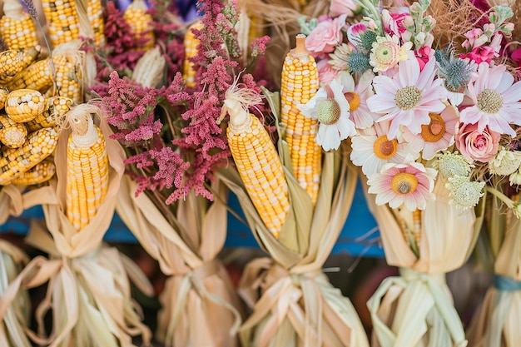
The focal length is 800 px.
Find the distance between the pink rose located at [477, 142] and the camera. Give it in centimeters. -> Approx. 77.5 cm
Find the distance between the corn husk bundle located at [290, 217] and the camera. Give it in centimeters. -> Approx. 86.3 cm
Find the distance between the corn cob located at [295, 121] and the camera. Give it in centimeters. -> Approx. 82.9 cm
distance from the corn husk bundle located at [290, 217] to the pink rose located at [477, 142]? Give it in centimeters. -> Approx. 21.2 cm
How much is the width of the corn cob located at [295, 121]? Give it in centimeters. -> Approx. 3.8 cm
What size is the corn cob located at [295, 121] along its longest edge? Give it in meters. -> Approx. 0.173 m
